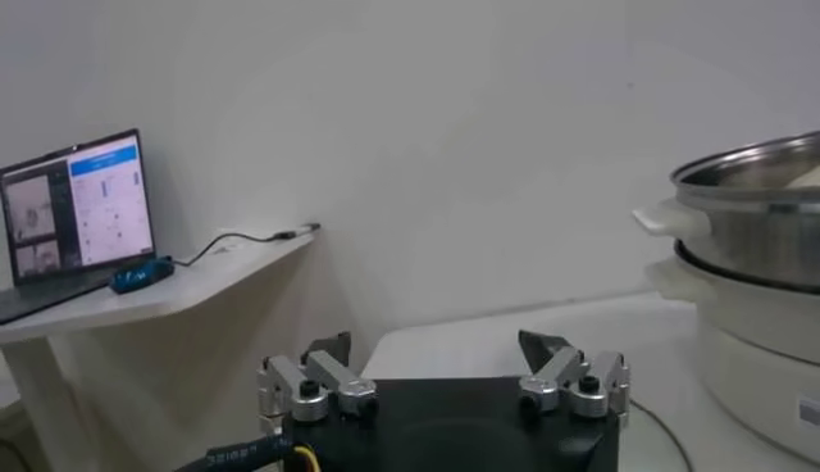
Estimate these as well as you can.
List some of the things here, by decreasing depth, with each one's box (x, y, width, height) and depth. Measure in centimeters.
laptop: [0, 130, 155, 194], 77.0 cm
blue computer mouse: [109, 257, 65, 37], 53.8 cm
white electric steamer pot: [633, 133, 187, 330], 30.2 cm

